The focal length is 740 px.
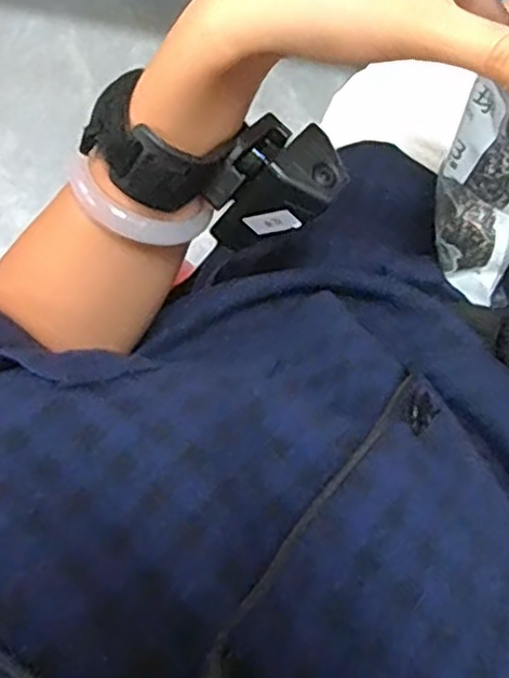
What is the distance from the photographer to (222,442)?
0.215 m

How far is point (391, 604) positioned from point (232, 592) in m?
0.042

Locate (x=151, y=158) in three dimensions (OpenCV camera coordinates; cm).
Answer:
(-3.9, -7.0, 27.6)

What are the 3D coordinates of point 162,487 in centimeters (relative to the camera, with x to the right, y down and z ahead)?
(-2.2, 3.3, 19.9)

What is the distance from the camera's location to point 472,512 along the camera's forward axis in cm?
22.2

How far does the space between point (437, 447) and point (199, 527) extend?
0.076 metres

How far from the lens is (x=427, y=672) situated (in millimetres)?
194

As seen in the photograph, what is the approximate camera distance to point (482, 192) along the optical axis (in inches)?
11.81

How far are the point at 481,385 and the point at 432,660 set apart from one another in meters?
0.126

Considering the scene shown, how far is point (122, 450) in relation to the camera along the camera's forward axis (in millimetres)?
204

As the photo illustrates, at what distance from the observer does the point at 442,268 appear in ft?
1.157

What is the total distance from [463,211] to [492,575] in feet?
0.554

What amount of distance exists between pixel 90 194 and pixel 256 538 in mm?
173

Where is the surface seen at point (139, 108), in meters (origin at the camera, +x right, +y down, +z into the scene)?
(-0.043, -0.088, 0.272)

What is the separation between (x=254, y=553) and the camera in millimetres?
194

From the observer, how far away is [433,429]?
0.770ft

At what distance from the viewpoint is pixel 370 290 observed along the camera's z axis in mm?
337
